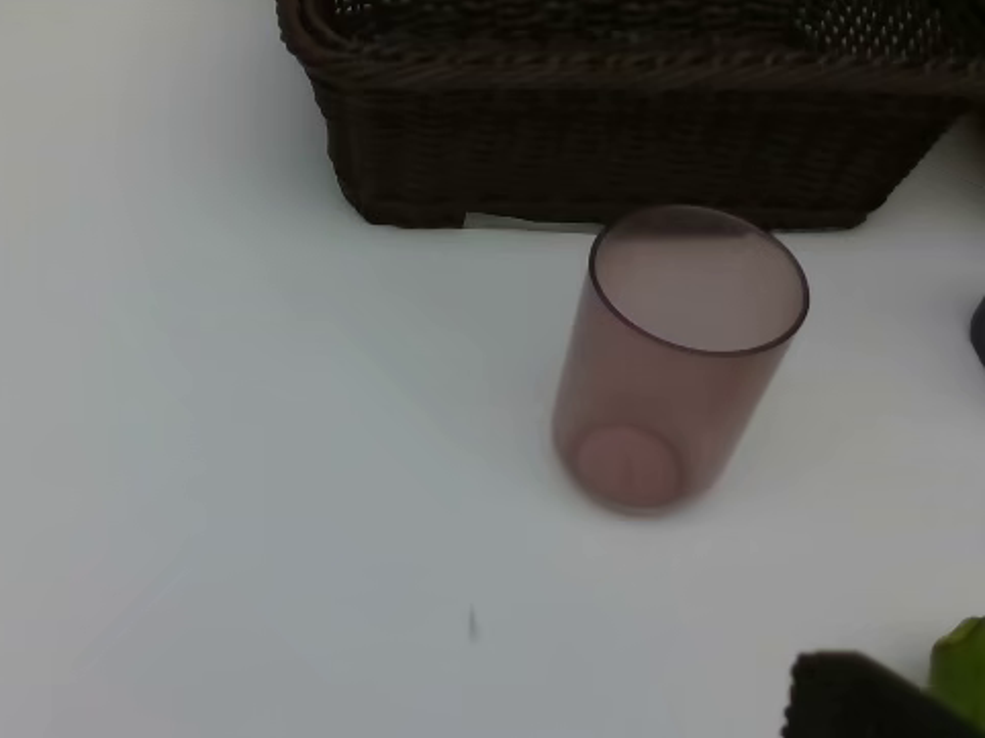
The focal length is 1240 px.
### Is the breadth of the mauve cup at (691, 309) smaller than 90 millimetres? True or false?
true

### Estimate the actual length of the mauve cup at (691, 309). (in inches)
About 4.1 inches.

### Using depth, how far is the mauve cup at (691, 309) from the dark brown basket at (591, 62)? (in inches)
About 4.1 inches.

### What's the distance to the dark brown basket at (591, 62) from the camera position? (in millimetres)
Somewhere near 459 millimetres.

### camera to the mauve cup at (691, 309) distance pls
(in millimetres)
The depth is 424 millimetres.

